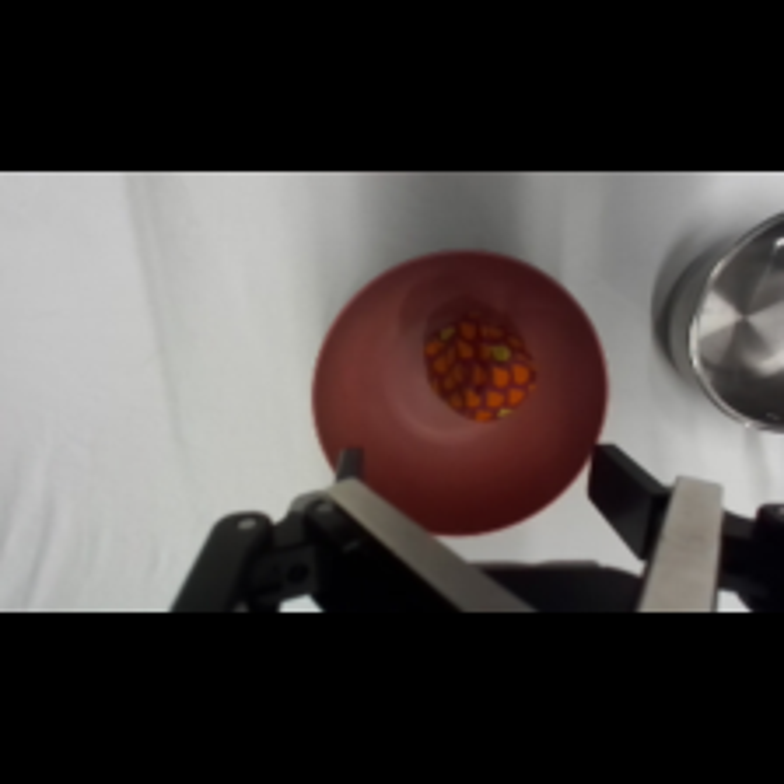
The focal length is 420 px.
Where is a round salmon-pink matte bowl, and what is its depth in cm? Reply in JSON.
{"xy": [376, 411], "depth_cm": 30.5}
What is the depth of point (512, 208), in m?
0.279
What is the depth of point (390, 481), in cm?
29.3
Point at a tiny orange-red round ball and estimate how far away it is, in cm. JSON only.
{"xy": [481, 365], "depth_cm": 29.5}
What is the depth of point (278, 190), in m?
0.281
